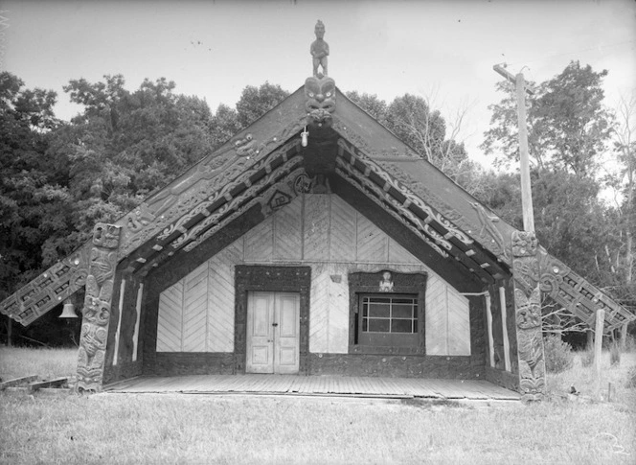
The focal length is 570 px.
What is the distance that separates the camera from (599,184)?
21.6 metres

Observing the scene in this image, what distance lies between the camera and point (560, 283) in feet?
29.2

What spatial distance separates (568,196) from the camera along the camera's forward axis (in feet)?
68.2

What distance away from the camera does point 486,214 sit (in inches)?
362

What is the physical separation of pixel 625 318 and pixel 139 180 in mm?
17725

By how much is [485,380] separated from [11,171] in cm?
1849

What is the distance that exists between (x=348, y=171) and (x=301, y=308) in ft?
9.79

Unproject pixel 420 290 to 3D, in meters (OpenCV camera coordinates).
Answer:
(2.12, 1.18, 11.70)

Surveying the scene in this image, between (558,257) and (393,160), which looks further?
(558,257)

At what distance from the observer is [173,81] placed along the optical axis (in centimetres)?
2353

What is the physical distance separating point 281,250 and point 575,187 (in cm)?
1367

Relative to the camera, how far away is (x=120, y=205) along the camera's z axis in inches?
811

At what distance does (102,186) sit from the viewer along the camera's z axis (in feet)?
67.3

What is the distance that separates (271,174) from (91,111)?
1514cm

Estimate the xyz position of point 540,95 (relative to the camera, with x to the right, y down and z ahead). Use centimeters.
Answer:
(927, -570, 2364)

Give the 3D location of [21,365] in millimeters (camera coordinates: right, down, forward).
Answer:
(-7229, 3246, 13844)

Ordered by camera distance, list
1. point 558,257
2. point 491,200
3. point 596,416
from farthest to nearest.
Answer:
1. point 491,200
2. point 558,257
3. point 596,416

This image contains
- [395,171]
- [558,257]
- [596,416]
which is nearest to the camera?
[596,416]

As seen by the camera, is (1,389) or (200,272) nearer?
(1,389)

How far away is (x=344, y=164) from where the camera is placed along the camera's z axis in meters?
10.8

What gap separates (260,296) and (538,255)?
5606 millimetres

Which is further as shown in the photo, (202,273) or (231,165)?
(202,273)

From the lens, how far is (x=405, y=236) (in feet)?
38.7
